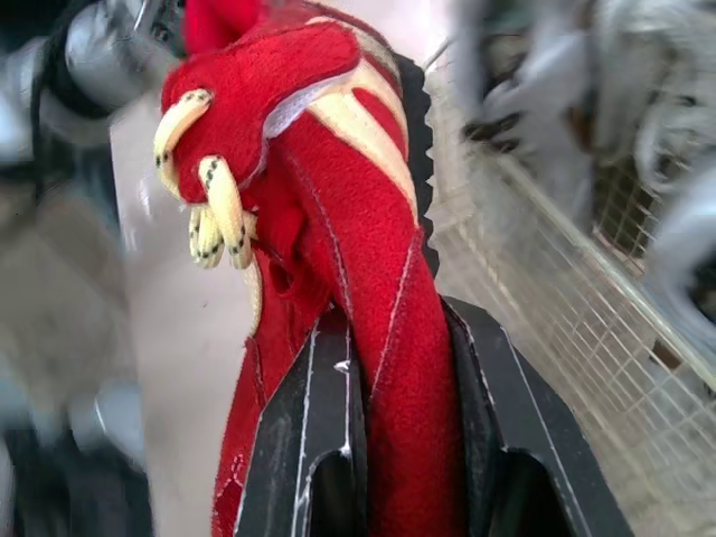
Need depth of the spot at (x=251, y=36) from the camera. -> 3.7 inches.
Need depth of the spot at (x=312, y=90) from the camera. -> 3.4 inches.
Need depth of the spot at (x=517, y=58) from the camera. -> 6.9 inches.
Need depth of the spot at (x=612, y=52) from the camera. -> 6.5 inches.
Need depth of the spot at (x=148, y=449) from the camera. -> 12.4 inches.
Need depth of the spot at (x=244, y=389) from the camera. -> 4.1 inches.
